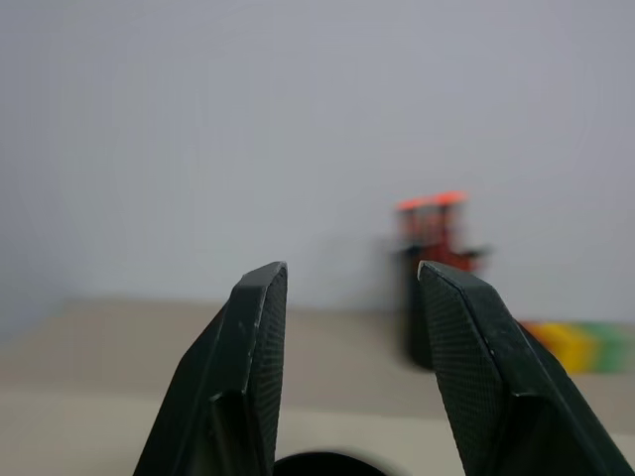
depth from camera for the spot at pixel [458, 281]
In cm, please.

8.2 cm.

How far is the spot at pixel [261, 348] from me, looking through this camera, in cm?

6.8 cm.

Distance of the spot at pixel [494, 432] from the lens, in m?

0.062 m.

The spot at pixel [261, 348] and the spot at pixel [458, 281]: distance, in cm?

4.3 cm.

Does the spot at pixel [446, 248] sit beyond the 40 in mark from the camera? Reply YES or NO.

NO.

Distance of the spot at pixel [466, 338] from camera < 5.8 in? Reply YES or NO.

YES.

